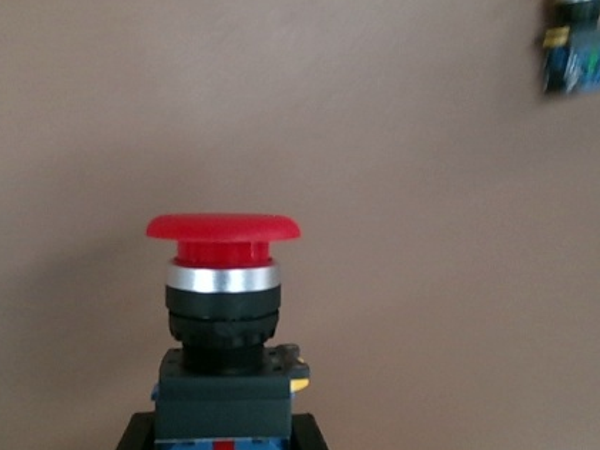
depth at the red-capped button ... 5 inches
